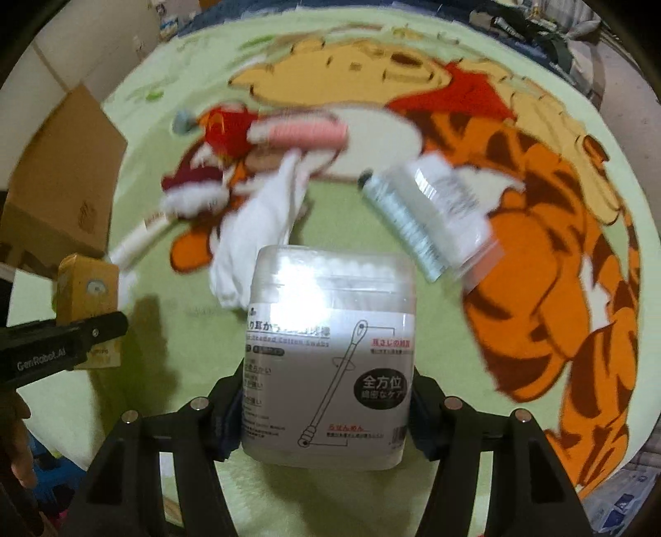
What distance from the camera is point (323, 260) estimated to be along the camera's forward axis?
8.7cm

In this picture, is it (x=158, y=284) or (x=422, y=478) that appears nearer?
(x=422, y=478)

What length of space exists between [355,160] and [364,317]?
8.25 inches

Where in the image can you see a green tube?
(405,223)

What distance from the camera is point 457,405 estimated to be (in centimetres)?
7.0

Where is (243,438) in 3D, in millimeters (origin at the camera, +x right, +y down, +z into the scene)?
(-32, 59, 74)

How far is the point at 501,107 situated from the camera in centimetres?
27.9

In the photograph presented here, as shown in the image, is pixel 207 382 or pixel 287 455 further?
pixel 207 382

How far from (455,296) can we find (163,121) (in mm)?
483

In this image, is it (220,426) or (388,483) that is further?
(388,483)

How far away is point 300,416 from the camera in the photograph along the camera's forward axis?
0.243ft

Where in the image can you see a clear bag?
(450,199)

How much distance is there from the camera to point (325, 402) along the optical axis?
0.247ft

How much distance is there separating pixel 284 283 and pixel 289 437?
0.175ft

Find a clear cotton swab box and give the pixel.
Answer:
[330, 354]

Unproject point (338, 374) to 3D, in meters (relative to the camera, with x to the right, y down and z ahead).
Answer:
(0.002, 0.031, 0.077)

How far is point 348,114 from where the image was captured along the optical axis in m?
0.27

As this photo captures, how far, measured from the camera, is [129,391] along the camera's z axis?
162mm

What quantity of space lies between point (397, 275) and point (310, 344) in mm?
38

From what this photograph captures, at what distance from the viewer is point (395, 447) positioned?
7.4 cm

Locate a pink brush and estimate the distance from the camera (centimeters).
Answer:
[305, 132], 23.5 centimeters
